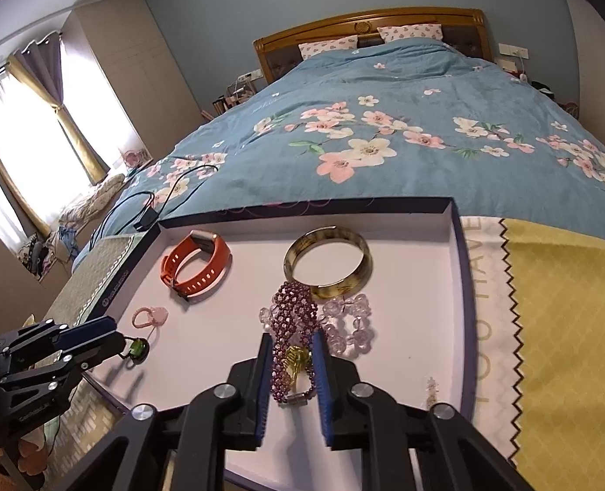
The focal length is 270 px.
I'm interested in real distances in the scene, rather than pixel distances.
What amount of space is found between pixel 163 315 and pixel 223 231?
0.316ft

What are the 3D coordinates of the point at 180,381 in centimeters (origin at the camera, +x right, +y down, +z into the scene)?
(-8.4, 9.1, 15.3)

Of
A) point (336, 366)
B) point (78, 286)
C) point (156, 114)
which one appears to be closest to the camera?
point (336, 366)

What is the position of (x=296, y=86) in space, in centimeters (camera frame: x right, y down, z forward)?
(-2.4, -86.6, 127.1)

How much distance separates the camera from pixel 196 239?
23.4 cm

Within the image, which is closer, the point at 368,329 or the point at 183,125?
the point at 368,329

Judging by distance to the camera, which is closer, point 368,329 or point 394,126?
point 368,329

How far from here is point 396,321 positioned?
0.471 ft

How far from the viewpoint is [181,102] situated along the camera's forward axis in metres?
2.274

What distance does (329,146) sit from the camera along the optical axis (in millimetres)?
460

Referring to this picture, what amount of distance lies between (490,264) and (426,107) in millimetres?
676

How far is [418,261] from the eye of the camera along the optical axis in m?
0.169

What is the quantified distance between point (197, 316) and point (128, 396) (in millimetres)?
91

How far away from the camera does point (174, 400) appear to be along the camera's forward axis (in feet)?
0.465

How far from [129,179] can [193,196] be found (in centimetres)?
193.5

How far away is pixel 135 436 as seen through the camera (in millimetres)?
46

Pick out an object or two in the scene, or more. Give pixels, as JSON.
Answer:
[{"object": "gold ring", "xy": [295, 358]}, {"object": "purple bead bracelet", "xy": [289, 317]}]

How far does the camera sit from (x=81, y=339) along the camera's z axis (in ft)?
0.485
